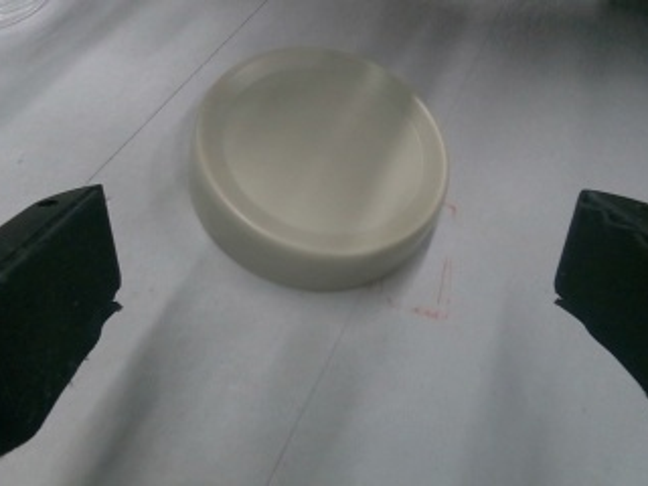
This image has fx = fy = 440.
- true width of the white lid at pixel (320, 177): 79 millimetres
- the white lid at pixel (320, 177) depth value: 135 millimetres
